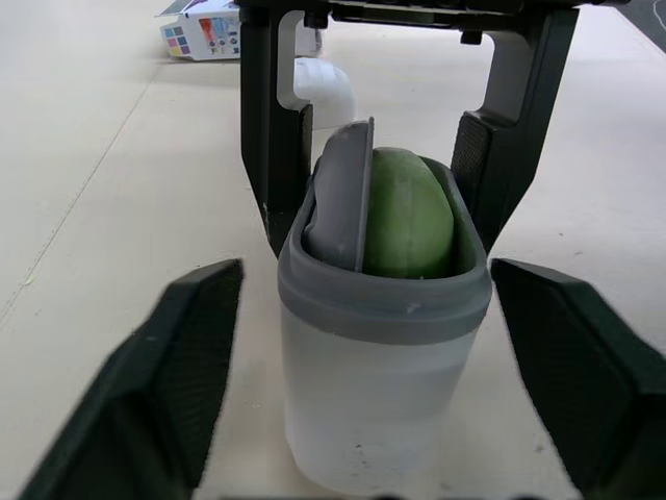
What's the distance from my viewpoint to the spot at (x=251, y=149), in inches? Approx. 4.2 in
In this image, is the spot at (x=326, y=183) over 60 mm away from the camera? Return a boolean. True
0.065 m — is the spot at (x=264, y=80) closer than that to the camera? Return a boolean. False
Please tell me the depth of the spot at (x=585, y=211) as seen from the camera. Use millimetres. Approx. 205 mm
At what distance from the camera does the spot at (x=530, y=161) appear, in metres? Approx. 0.100 m
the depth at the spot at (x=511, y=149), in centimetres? Approx. 9.7 cm
